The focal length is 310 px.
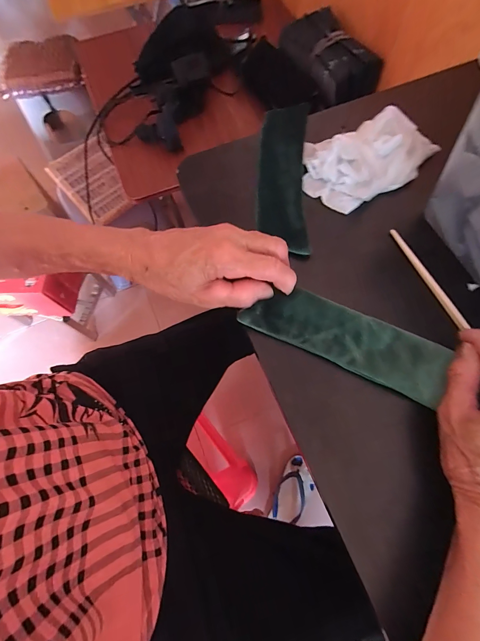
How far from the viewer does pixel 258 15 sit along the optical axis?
810 mm

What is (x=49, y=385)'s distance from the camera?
0.379 m

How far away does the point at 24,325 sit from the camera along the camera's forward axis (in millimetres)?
1161

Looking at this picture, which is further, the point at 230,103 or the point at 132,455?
the point at 230,103

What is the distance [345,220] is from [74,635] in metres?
0.407

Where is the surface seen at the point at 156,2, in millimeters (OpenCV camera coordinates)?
(-306, -1171, 1138)

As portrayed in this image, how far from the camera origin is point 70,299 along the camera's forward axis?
2.878ft

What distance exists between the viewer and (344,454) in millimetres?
247

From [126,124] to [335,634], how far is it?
102.0 centimetres

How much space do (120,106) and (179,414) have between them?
0.713m

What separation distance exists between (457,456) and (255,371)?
2.679 ft

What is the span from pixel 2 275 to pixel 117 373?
0.793 ft

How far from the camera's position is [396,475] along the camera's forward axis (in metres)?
0.245

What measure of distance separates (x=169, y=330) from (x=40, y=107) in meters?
1.292

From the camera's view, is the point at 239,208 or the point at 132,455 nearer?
the point at 239,208

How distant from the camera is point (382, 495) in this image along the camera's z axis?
24.0cm

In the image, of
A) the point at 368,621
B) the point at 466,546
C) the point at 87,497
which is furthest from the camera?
the point at 368,621

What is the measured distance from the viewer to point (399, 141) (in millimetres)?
328

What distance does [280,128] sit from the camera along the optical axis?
0.372 m

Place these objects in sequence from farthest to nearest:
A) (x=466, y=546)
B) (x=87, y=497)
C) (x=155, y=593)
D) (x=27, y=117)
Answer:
(x=27, y=117) > (x=155, y=593) > (x=87, y=497) > (x=466, y=546)

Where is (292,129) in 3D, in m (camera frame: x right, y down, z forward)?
(0.063, -0.227, 0.367)

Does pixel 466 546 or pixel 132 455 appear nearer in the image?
pixel 466 546

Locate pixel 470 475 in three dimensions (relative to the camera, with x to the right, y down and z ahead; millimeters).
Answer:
(154, 104, 206)
